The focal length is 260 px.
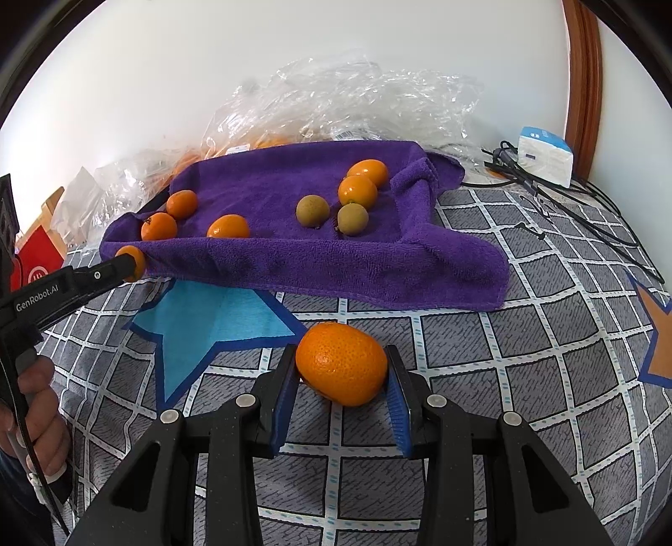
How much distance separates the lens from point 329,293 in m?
0.16

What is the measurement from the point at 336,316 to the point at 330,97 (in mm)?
357

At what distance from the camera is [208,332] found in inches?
6.05

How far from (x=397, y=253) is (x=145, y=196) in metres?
0.37

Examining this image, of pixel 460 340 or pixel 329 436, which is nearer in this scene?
pixel 329 436

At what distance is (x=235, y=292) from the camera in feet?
0.57

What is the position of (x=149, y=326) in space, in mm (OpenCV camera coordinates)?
(-149, 31, 160)

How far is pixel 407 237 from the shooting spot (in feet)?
0.45

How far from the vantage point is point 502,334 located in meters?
0.13

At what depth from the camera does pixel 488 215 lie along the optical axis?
199mm

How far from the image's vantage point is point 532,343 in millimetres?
117

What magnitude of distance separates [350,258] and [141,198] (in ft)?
1.24

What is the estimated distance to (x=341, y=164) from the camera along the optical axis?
0.932 feet

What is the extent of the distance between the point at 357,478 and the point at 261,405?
0.06 m

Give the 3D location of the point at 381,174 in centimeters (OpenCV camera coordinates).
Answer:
(3.8, -10.5, 22.6)

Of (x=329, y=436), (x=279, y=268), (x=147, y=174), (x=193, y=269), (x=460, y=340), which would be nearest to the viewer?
(x=329, y=436)

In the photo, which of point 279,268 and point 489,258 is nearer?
point 489,258

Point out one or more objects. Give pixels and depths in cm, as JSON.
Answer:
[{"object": "small mandarin", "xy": [140, 260], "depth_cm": 16.3}, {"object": "towel", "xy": [294, 260], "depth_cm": 14.9}, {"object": "larger orange", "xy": [341, 363], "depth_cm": 9.4}, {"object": "tissue pack", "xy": [544, 155], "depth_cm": 23.9}]
